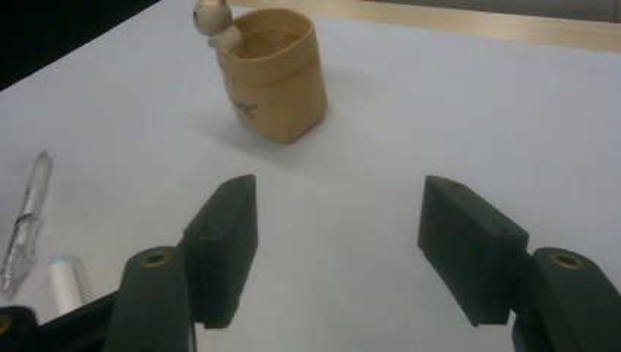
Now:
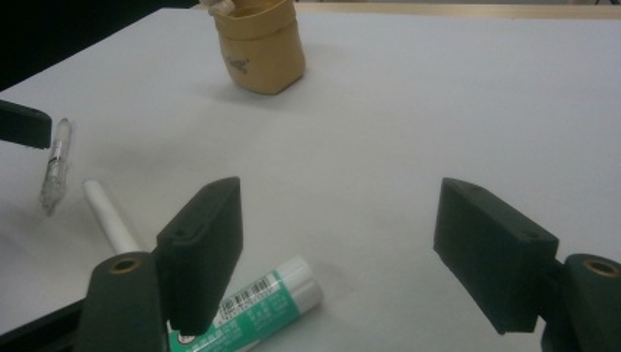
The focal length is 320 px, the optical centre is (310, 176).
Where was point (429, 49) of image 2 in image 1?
[483, 89]
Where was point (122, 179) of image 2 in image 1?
[99, 256]
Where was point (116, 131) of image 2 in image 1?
[99, 176]
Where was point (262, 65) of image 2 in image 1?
[274, 113]
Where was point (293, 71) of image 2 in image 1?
[312, 116]
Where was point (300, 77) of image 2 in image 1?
[320, 119]
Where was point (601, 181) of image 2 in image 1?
out of view
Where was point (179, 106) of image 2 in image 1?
[174, 146]
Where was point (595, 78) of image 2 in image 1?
out of view
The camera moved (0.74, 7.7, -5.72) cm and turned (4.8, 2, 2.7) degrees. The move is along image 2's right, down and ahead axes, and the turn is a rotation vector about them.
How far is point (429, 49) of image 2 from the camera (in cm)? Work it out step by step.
In image 1: (483, 89)
Lens distortion: small
With the camera's turn undone = (483, 89) rotated by (-4.8, -2, -2.7) degrees = (462, 111)
Disparity in y = 111 − 49 = 62 px
Pixels from centre = 111 − 176 = -65 px
Depth = (focal length × move down − pixels from centre × move ahead) / disparity = (320 × 7.7 − (-65) × (-5.72)) / 62 = (2464 − 371.8) / 62 = 2092.2 / 62 = 33.7 cm
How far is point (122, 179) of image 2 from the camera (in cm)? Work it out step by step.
In image 1: (99, 256)
Lens distortion: small
With the camera's turn undone = (99, 256) rotated by (-4.8, -2, -2.7) degrees = (82, 298)
Disparity in y = 298 − 179 = 119 px
Pixels from centre = 298 − 176 = 122 px
Depth = (focal length × move down − pixels from centre × move ahead) / disparity = (320 × 7.7 − 122 × (-5.72)) / 119 = (2464 − (-697.84)) / 119 = 3161.84 / 119 = 26.6 cm
